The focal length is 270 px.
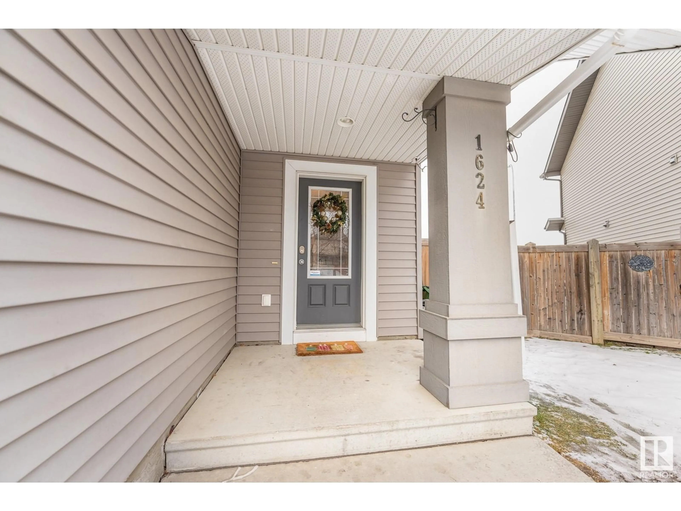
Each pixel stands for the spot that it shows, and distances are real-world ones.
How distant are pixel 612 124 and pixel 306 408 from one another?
27.3ft

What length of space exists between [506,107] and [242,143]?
2662 mm

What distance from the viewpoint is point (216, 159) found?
7.65 feet

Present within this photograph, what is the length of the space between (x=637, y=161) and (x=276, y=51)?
23.3 ft

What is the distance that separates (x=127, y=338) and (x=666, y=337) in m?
5.64

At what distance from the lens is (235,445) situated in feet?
4.91

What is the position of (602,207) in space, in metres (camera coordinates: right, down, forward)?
(6.08, -1.11, 6.34)

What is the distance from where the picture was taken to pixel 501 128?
6.61 ft

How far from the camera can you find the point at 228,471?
1454 millimetres

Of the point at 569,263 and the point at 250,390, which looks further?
the point at 569,263

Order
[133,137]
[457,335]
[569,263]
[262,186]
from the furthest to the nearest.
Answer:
[569,263] > [262,186] > [457,335] > [133,137]

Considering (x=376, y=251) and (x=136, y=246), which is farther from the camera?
(x=376, y=251)

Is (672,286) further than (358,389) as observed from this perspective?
Yes

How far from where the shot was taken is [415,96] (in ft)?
7.34

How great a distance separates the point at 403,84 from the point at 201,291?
217 centimetres

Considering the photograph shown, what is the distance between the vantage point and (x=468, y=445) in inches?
66.9

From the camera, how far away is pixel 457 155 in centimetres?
194

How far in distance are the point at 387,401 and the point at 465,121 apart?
2058mm

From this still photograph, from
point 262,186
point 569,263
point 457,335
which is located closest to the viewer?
point 457,335

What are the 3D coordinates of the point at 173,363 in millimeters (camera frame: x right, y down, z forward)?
(-961, 622, 1579)

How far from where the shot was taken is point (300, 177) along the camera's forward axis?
353 centimetres

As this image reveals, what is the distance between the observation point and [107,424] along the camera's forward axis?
1027 millimetres

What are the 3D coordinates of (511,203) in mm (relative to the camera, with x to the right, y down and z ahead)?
(1435, -440, 2299)
